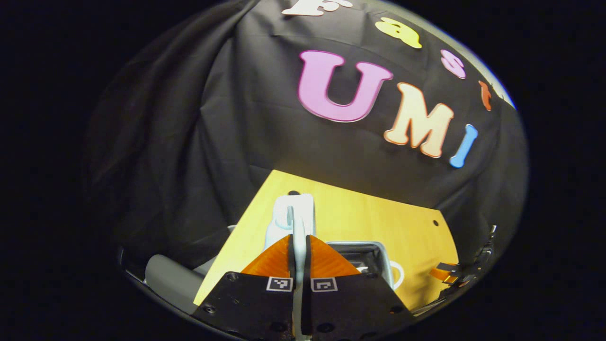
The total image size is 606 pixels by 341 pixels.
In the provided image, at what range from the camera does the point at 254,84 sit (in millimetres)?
514

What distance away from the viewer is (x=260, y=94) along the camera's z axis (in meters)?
0.545

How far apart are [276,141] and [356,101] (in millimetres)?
405

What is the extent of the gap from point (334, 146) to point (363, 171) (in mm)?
199

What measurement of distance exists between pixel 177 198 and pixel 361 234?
863 mm

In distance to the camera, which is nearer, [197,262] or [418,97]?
[418,97]

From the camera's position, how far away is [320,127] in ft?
1.930

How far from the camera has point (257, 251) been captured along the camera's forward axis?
381 millimetres

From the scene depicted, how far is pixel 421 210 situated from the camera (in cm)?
65.2

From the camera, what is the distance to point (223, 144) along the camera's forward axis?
2.198 ft

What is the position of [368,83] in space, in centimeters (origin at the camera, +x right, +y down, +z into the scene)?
(24.3, -37.4, 42.9)

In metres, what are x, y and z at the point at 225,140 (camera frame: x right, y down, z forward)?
(-0.377, -0.180, 0.658)

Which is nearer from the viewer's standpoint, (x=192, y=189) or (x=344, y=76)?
(x=344, y=76)

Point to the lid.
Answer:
(298, 222)

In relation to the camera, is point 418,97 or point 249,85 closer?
point 418,97

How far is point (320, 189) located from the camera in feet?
2.278

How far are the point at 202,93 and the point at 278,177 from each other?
0.607m

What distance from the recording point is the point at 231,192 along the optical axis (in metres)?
0.855
